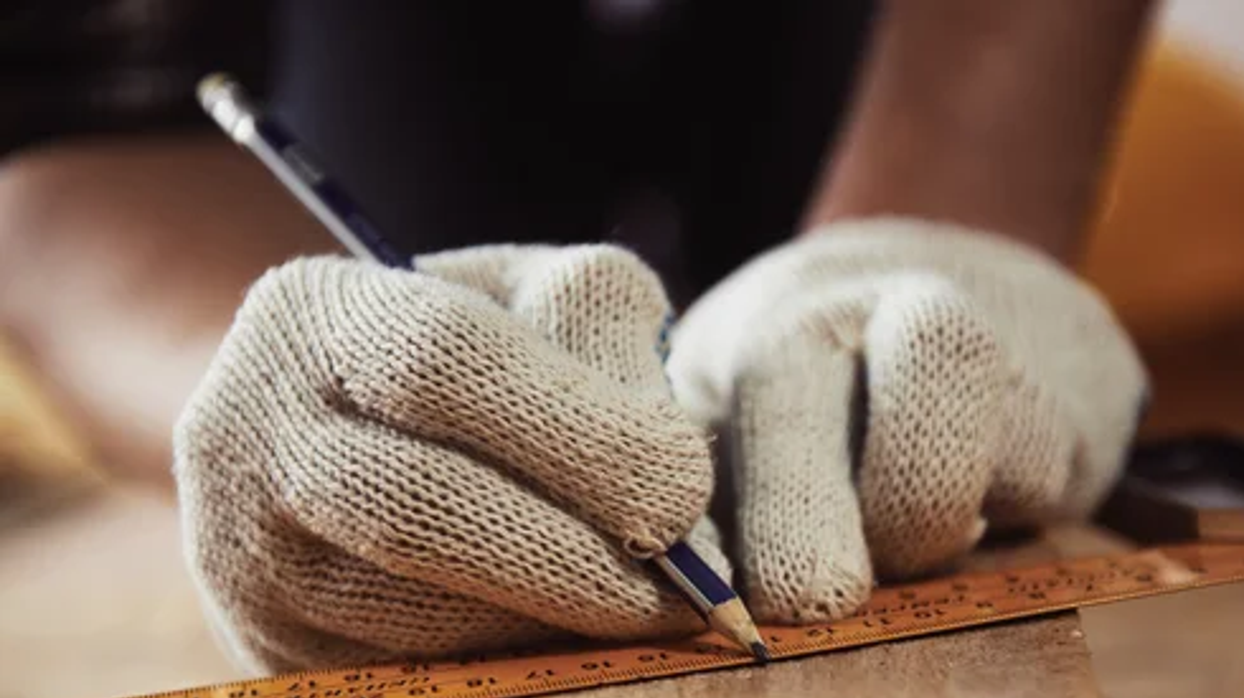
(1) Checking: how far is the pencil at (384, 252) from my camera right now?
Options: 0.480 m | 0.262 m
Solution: 0.480 m
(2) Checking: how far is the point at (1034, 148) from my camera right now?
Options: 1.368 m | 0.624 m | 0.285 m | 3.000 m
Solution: 0.624 m
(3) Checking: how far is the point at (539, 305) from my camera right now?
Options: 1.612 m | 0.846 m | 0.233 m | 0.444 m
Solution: 0.444 m
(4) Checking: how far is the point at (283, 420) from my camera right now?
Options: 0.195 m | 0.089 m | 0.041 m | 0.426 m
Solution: 0.426 m
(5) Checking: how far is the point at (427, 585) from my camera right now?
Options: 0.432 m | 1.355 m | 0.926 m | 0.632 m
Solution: 0.432 m
